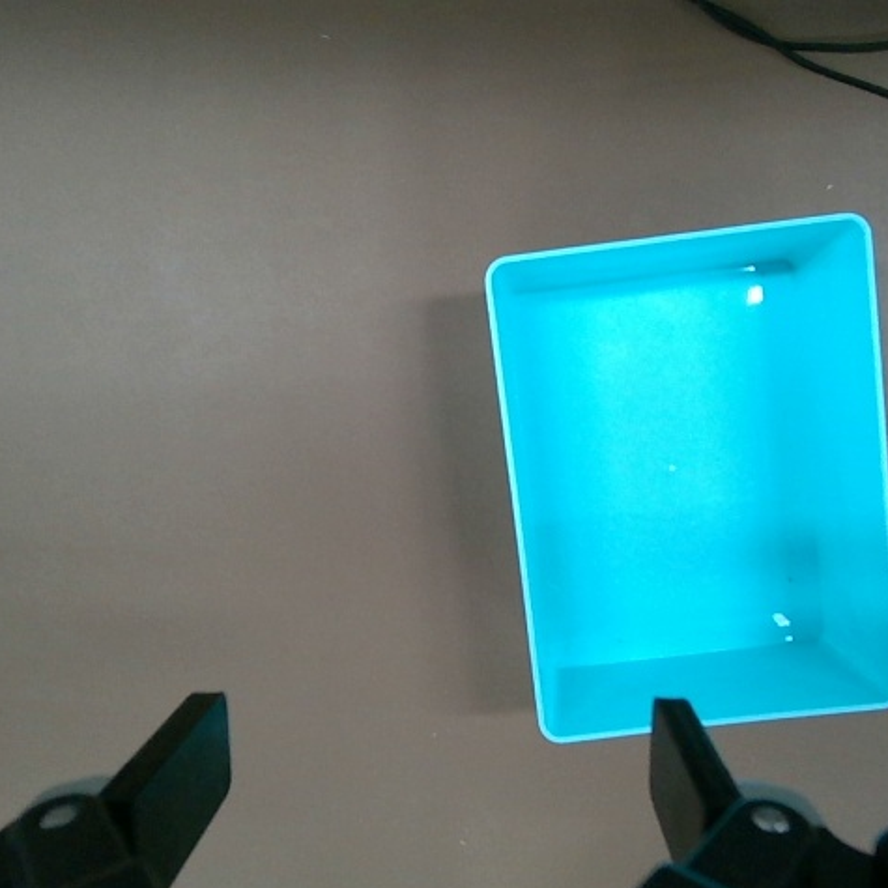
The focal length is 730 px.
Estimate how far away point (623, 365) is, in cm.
55.3
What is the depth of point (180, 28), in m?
0.54
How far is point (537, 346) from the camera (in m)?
0.55
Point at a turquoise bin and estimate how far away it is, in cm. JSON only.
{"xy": [690, 393], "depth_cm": 55.3}
